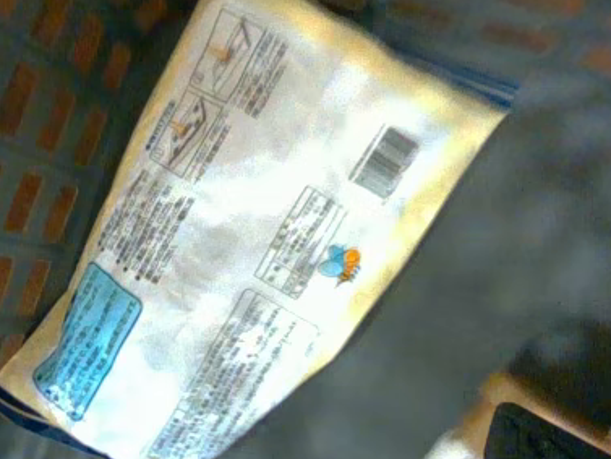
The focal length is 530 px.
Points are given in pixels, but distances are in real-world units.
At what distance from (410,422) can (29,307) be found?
182mm

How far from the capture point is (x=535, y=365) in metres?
0.22

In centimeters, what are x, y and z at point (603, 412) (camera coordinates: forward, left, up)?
(20.1, -10.6, -6.6)

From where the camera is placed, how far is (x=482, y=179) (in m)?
0.23

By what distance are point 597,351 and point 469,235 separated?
62mm

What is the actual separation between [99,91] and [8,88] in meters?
0.05

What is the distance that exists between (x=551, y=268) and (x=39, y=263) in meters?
0.22

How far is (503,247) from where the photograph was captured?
225mm

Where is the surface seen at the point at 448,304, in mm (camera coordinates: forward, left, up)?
(226, -58, -31)

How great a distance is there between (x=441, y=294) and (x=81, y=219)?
172 mm

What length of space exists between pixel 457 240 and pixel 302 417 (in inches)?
4.02

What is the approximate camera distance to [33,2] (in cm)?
18.0

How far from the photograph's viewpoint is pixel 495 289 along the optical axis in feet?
0.74

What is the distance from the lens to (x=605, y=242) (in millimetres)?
213

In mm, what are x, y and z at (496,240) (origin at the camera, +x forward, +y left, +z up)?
(226, -76, -5)

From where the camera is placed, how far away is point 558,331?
216 millimetres

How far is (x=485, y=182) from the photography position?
0.749 ft

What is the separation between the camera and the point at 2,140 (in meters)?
0.19
